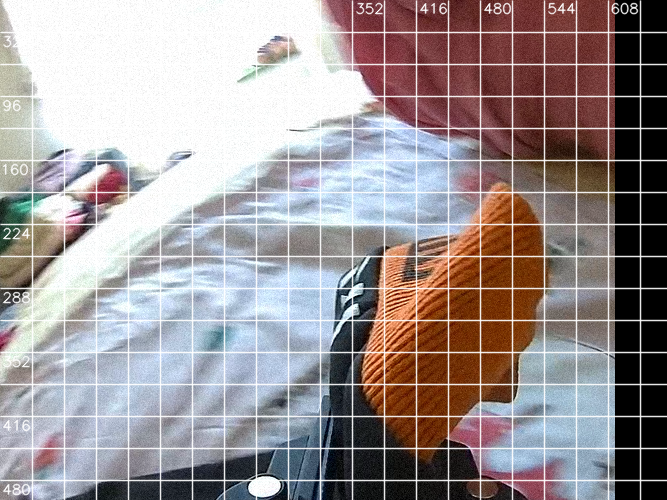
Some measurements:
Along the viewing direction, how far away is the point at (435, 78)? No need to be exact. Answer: 35 cm.
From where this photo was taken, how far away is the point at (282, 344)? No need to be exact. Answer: 30 cm.
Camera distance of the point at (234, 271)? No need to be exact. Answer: 45 cm.
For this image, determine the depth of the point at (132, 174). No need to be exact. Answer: 243 cm.
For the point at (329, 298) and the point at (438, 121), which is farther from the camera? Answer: The point at (438, 121).
